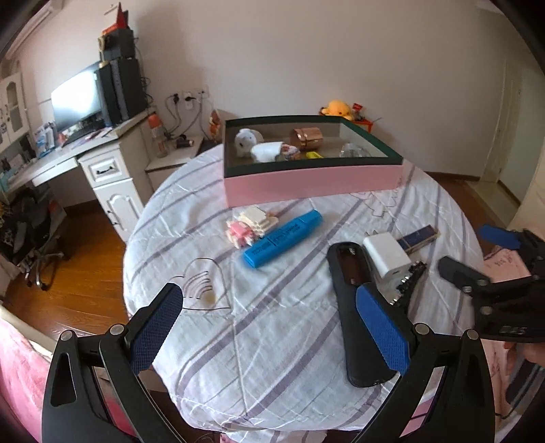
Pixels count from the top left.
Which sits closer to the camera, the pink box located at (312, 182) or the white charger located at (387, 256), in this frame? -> the white charger
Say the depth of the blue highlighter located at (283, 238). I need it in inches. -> 8.7in
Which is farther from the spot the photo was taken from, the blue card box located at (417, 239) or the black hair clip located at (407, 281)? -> the blue card box
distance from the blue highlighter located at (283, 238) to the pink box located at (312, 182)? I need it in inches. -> 4.0in
